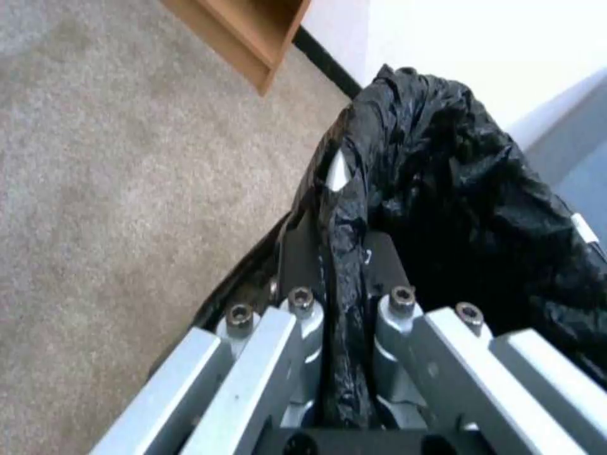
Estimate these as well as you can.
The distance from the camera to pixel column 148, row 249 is 0.406 m.
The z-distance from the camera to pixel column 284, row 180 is 0.645 m.
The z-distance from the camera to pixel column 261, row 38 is 0.706 m.
